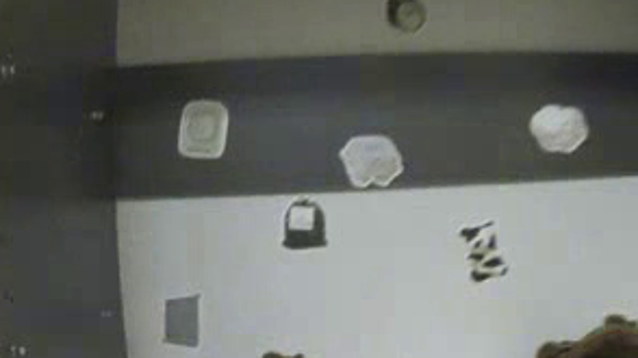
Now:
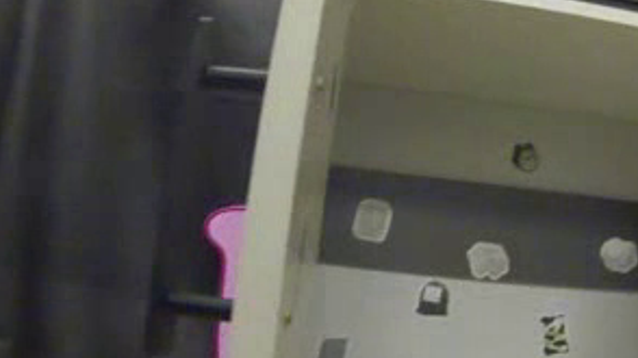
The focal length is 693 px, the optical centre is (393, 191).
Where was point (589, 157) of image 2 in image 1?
[494, 1]
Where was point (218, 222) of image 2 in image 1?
hidden
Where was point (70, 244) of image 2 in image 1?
out of view
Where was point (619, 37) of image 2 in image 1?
out of view
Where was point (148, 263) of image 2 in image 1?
out of view
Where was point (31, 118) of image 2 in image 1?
out of view
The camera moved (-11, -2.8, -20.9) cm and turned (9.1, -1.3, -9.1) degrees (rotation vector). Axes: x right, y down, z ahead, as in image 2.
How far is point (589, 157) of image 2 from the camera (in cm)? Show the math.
In image 1: (494, 1)
Lens distortion: too large to triangulate
Depth by eye ≈ 77.4 cm
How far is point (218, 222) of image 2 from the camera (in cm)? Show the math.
In image 1: hidden, so can't triangulate
Depth by eye ≈ 78.3 cm
